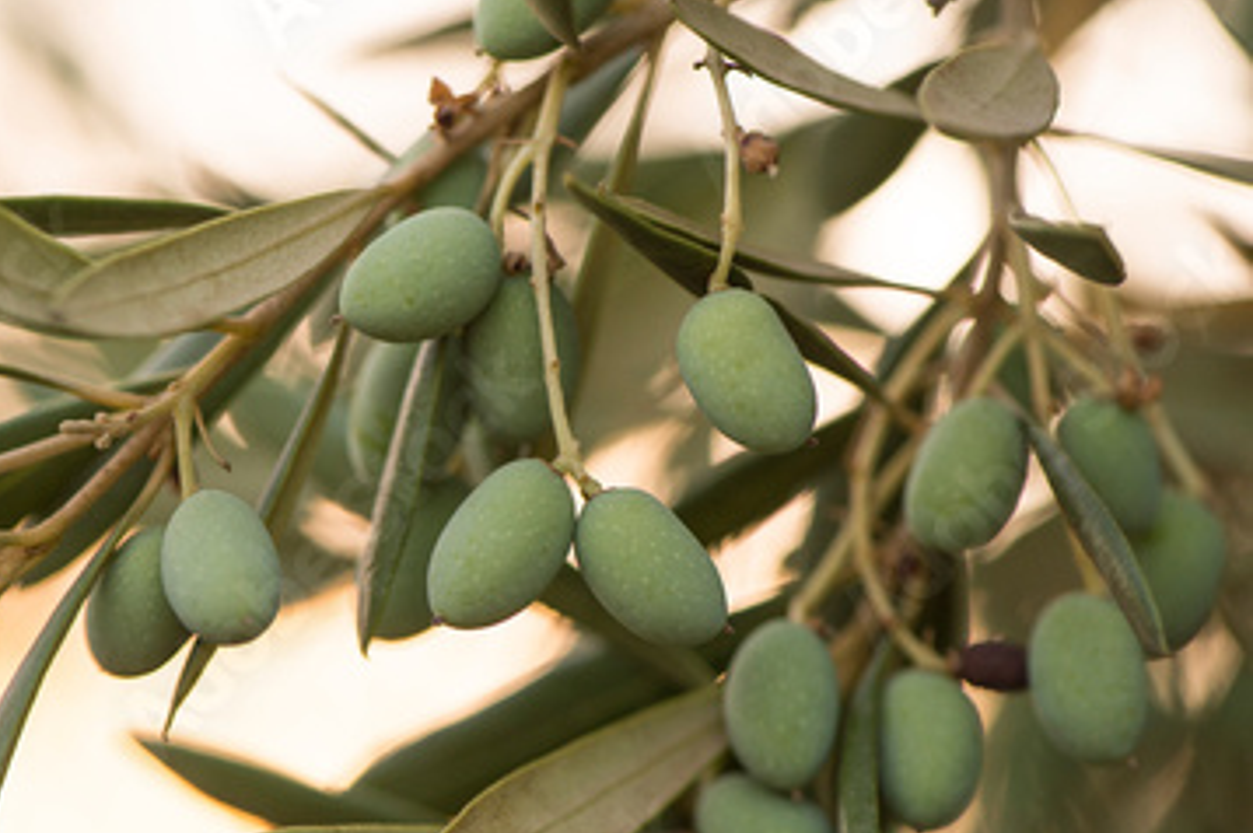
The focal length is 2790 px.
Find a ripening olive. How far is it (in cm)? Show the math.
Pixel: (502, 544)
Opposite edges: (446, 621), (554, 474)
Size in the image = sqrt((554 - 446)**2 + (621 - 474)**2) = 182 px
Physical size ~ 2.0 cm
Distance from the camera = focal length * physical size / size in the image = 2790 * 2.0 / 182 = 30.7 cm
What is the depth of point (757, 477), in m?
0.394
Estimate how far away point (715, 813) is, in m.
0.352
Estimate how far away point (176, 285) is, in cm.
31.0
